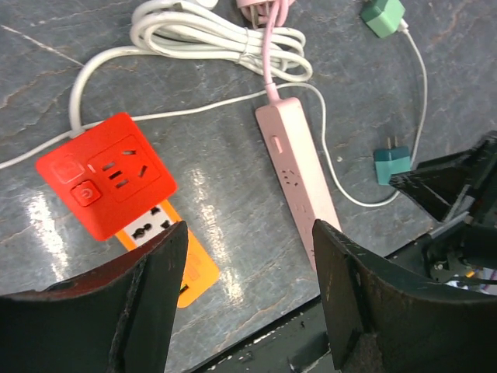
**Seen in this image, does the pink power strip seen at column 282, row 120 lie right or left of the gripper?**
right

**To bring the orange power strip seen at column 200, row 275 to the pink power strip seen at column 282, row 120, should the robot move it toward the left or the right side of the image?**
right

**Does the orange power strip seen at column 200, row 275 need to move down or up in the image so that it reaches the pink power strip seen at column 282, row 120?**
up

